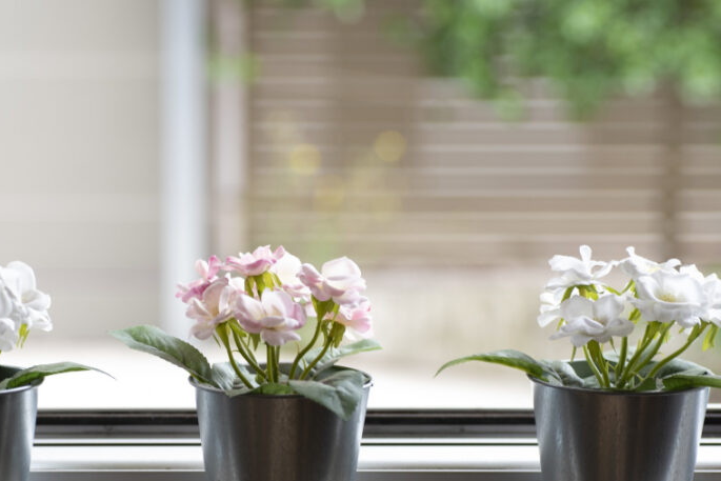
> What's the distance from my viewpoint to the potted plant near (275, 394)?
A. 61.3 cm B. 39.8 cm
A
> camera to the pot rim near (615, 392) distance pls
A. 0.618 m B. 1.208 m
A
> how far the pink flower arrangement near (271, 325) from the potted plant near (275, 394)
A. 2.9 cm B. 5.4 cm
A
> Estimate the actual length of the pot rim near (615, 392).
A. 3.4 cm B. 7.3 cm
B
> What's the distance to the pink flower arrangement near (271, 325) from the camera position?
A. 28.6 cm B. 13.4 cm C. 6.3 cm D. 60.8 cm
D
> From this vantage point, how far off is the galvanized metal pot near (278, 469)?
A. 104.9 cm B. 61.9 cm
B
